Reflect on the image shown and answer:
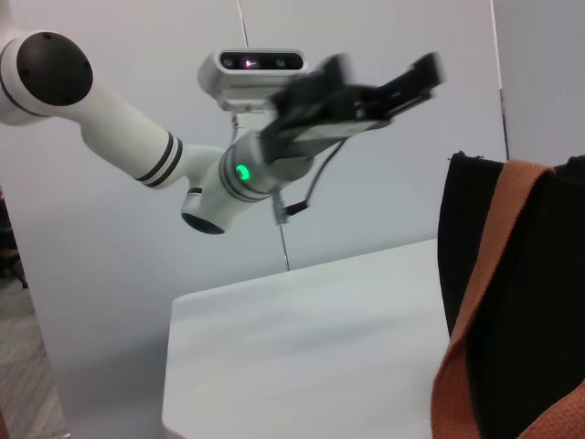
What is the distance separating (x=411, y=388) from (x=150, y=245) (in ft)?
1.727

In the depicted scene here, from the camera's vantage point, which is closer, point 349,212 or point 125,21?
point 125,21

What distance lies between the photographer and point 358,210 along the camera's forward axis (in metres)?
0.936

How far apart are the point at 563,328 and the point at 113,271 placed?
28.48 inches

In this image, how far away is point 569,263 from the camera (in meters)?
0.296

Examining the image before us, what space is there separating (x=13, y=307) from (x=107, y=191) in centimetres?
275.1

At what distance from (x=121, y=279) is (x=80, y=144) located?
21.6 centimetres

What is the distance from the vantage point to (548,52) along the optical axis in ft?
2.746

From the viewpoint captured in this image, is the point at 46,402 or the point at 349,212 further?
the point at 46,402

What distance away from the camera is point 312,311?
0.708 meters

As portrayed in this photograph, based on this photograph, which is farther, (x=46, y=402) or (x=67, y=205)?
(x=46, y=402)

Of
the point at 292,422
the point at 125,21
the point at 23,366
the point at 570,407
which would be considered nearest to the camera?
the point at 570,407

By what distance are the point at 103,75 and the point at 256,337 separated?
455 millimetres

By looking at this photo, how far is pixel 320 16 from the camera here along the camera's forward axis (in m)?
0.864

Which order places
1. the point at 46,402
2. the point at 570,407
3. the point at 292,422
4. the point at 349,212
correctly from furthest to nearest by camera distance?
the point at 46,402
the point at 349,212
the point at 292,422
the point at 570,407

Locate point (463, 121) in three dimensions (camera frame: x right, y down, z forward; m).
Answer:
(0.280, -0.169, 0.944)

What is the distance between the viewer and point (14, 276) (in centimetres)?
349.5

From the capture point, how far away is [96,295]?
34.62 inches

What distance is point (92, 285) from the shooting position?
0.876 meters

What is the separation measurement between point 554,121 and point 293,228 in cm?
43.6

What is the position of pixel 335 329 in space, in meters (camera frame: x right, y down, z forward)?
(0.042, 0.126, 0.639)

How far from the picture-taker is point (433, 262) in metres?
0.828

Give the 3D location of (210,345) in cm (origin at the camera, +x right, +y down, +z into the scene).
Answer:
(-10.4, 14.7, 65.4)
